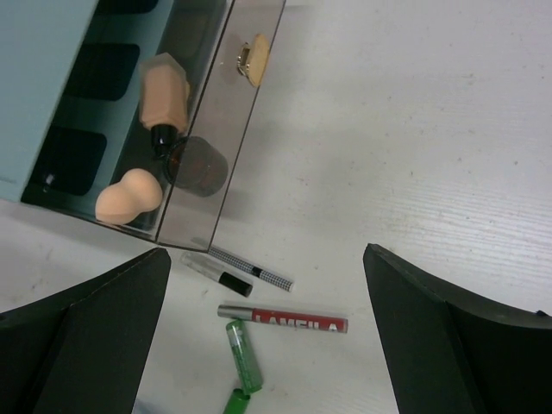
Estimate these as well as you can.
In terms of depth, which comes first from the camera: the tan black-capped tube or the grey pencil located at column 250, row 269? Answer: the tan black-capped tube
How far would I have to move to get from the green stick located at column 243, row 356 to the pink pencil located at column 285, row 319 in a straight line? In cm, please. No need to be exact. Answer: roughly 5 cm
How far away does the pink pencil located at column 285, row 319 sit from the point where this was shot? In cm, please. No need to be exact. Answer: roughly 33 cm
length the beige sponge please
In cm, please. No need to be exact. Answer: roughly 5 cm
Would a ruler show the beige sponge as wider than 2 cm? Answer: yes
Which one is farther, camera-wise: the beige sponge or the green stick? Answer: the green stick
